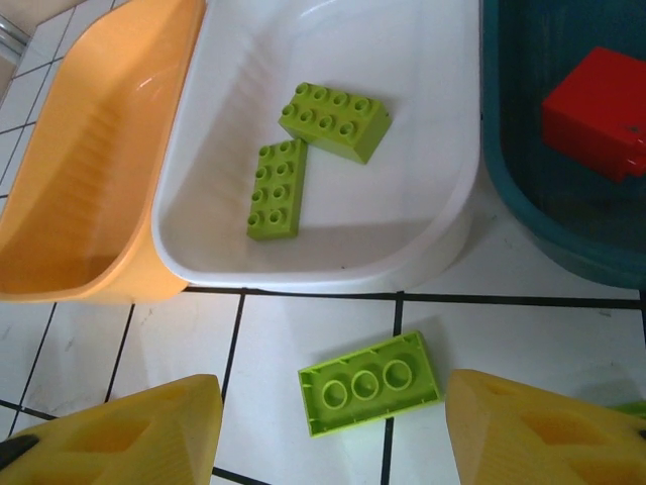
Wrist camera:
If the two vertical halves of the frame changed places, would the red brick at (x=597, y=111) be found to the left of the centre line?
Yes
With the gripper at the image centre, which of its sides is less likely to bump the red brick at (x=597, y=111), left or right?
Left
